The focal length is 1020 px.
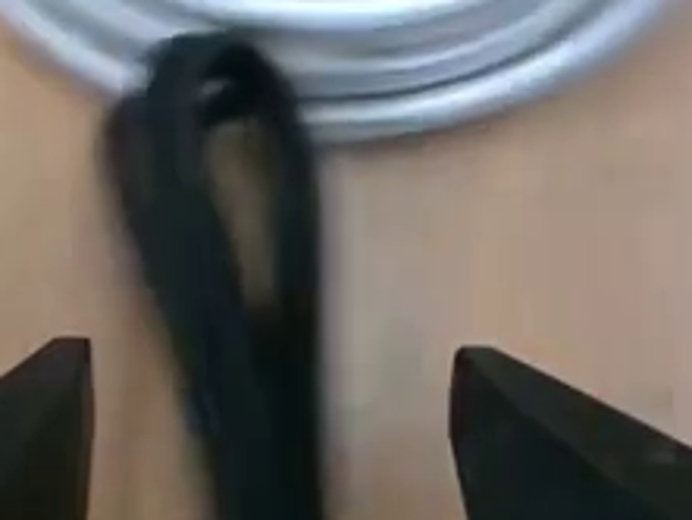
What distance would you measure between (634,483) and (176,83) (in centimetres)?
8.9

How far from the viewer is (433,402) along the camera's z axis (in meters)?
0.162

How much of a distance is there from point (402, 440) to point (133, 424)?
0.135ft

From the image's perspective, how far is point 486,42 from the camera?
6.28 inches

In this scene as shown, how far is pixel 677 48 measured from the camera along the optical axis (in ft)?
0.602

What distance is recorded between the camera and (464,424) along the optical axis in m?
0.105

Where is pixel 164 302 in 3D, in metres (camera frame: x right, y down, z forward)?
(-0.025, 0.006, 0.139)

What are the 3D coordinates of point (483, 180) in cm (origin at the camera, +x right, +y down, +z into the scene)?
(2.2, -1.3, 17.1)

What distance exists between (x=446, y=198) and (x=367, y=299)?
2.1 cm

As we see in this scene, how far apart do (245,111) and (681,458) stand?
8.7 cm

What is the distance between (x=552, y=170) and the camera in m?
0.174

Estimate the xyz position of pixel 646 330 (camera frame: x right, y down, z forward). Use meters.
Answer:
(0.047, 0.011, 0.172)

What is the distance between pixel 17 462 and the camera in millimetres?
75

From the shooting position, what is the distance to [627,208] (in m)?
0.175

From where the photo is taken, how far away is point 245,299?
14.1 centimetres

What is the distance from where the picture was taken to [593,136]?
0.177 m

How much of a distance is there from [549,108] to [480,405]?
0.288 feet
